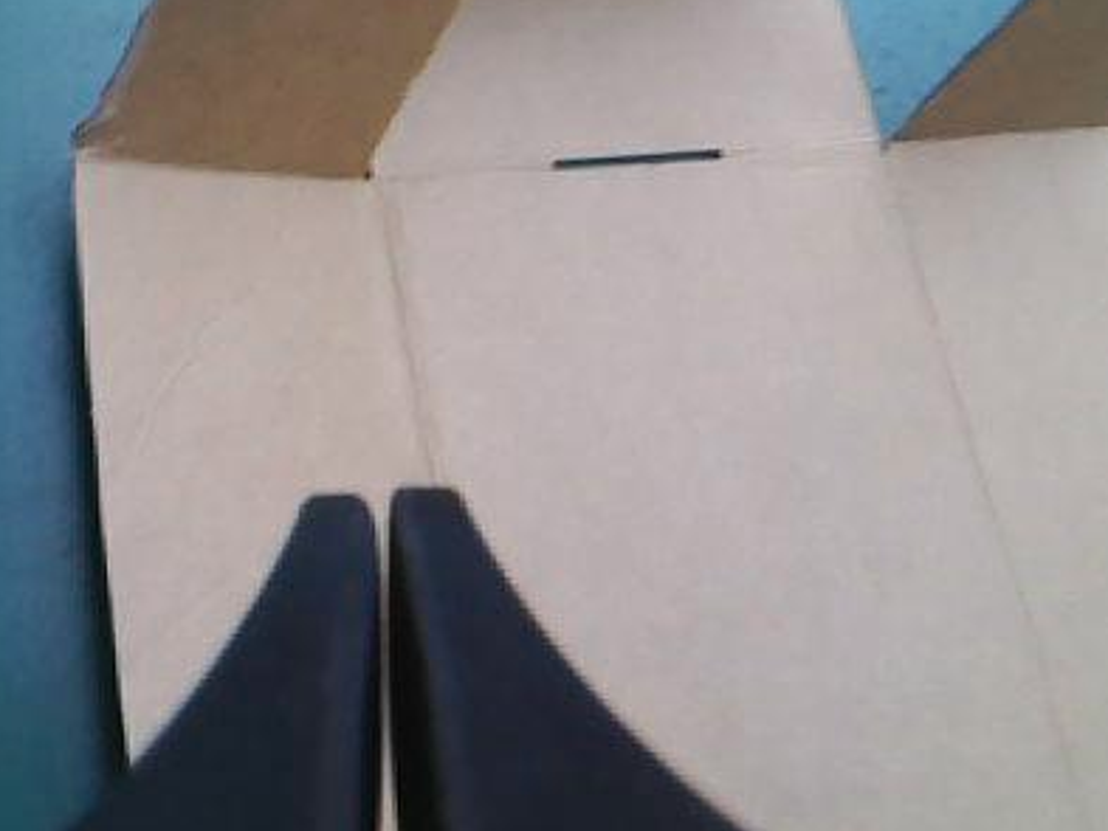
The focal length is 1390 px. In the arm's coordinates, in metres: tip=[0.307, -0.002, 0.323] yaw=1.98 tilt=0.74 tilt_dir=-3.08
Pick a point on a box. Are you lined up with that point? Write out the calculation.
Box: at (694, 356)
Where the gripper would land if it went straight down: (80, 672)
Offset right in the image: about 0.183 m
Offset up in the image: about 0.091 m
Image right, in the arm's axes = (cos(yaw), sin(yaw)) = (cos(1.98), sin(1.98)) = (-0.398, 0.917)
Image up, in the arm's axes = (-sin(yaw), cos(yaw)) = (-0.917, -0.398)
Move = offset right * image right + offset up * image up = 0.183 * (-0.398, 0.917) + 0.091 * (-0.917, -0.398) = (-0.156, 0.132) m
Target = tip + move = (0.307, -0.002) + (-0.156, 0.132) = (0.151, 0.130) m
Distance to move = sqrt((-0.156)^2 + 0.132^2) = 0.204 m
Lined up (within 0.02 m)? 0.204 >= 0.02, so no
